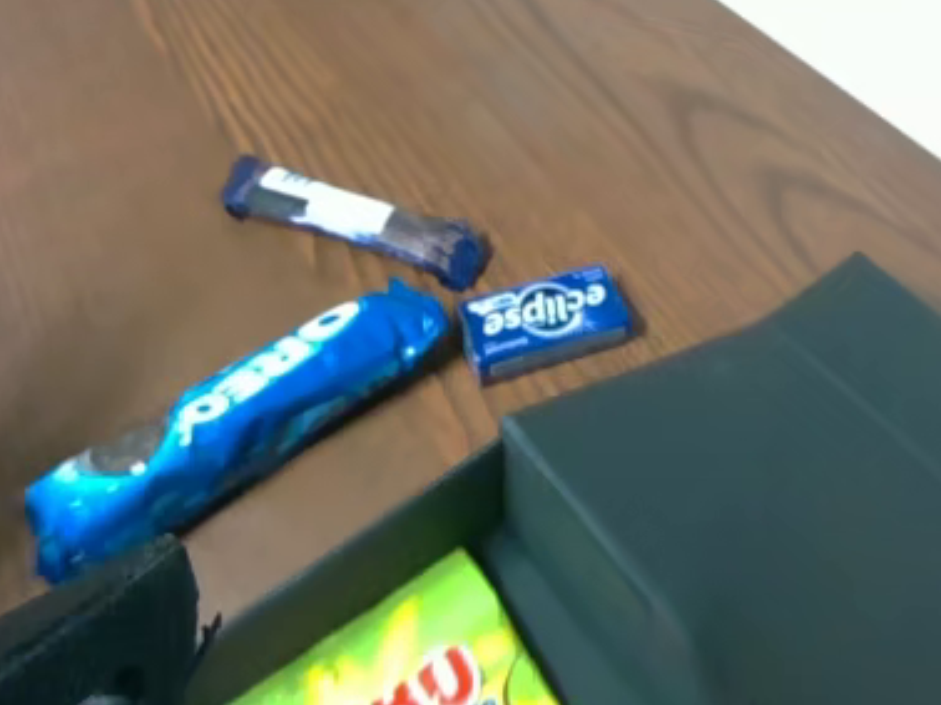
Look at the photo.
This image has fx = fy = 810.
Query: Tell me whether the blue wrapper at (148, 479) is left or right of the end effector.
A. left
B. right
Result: A. left
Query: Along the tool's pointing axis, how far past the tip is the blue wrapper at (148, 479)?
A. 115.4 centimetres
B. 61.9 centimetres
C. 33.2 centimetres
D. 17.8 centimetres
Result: D. 17.8 centimetres
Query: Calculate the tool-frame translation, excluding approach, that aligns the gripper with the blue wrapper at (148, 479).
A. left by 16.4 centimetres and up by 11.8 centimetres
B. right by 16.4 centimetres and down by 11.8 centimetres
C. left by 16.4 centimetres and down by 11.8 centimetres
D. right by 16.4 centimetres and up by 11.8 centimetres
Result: C. left by 16.4 centimetres and down by 11.8 centimetres
